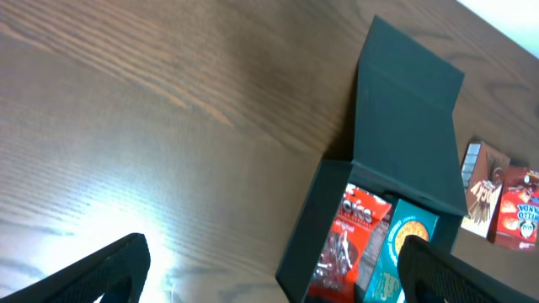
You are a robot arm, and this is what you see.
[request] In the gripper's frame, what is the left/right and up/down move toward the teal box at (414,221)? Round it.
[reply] Aligning the claw with the teal box at (414,221) in the gripper frame takes 21 cm right and 19 cm down.
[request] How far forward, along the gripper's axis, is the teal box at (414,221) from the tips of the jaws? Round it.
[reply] The teal box at (414,221) is 24 cm ahead.
